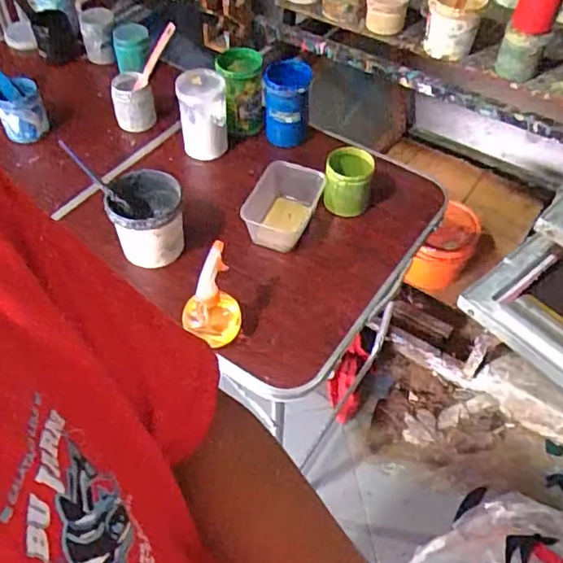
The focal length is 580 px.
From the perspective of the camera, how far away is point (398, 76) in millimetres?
1282

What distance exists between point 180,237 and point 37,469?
2.577 ft

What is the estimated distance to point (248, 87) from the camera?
1.164 meters

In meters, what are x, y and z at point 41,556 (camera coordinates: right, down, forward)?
(-0.096, 0.110, 0.230)

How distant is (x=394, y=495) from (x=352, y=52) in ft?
3.542

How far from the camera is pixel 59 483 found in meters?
0.242

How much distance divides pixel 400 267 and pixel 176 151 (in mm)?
509

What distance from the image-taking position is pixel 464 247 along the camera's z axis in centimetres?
156.4

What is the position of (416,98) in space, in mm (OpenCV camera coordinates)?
(462, -629, 1980)

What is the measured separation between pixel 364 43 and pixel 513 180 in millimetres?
808

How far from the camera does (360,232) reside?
1110 millimetres

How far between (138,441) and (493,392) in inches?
55.42

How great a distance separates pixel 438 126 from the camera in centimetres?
203.6

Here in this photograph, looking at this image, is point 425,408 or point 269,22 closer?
point 269,22

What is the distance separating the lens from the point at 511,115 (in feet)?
3.971

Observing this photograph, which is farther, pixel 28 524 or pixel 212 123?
pixel 212 123

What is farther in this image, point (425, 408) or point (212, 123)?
point (425, 408)

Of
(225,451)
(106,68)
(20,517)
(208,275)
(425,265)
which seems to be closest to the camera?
(20,517)

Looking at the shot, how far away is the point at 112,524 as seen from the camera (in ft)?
0.879

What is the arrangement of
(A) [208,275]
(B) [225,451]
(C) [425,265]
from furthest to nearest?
1. (C) [425,265]
2. (A) [208,275]
3. (B) [225,451]

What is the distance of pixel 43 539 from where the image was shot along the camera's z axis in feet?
0.760

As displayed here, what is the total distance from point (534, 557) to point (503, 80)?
0.973 metres

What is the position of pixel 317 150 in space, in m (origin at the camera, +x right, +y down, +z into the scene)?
(0.074, -0.269, 1.183)
